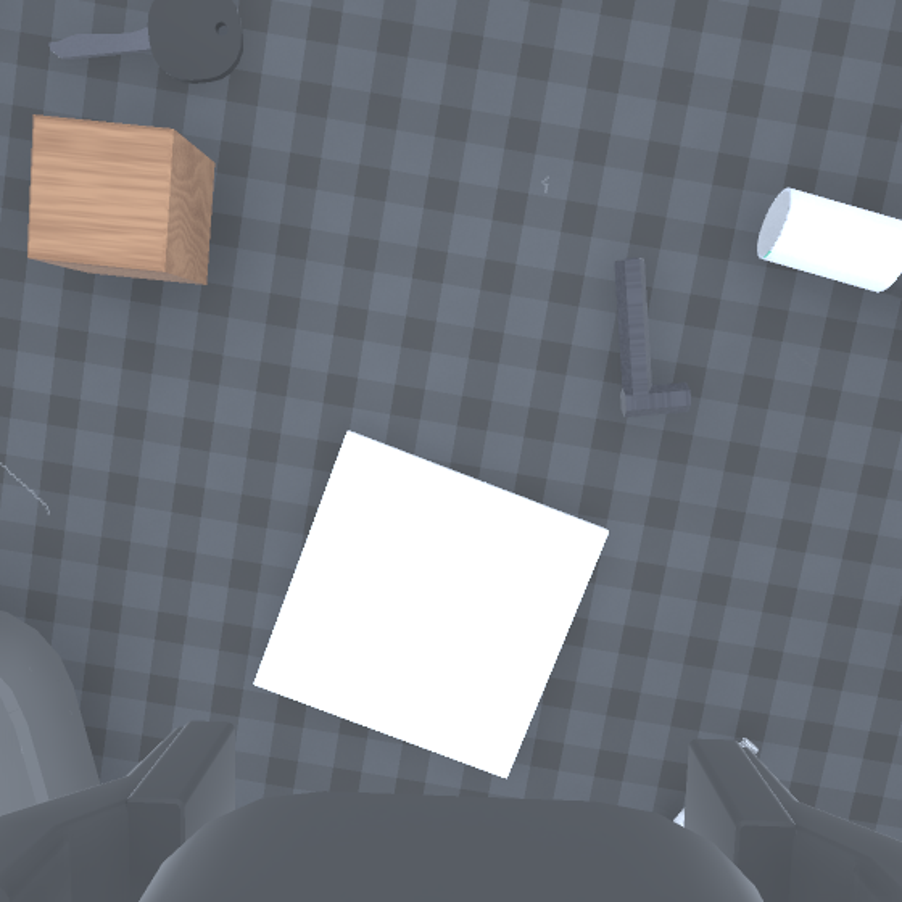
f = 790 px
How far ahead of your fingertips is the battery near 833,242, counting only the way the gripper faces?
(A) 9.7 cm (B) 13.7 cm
A
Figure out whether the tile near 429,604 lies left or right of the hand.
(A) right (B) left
B
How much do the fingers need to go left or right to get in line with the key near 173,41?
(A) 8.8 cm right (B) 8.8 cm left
B
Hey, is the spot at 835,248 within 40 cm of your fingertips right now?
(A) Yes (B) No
A
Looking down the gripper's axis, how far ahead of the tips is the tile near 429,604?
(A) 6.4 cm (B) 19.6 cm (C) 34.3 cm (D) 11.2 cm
D
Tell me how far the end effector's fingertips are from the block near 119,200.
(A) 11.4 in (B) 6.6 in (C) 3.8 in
B
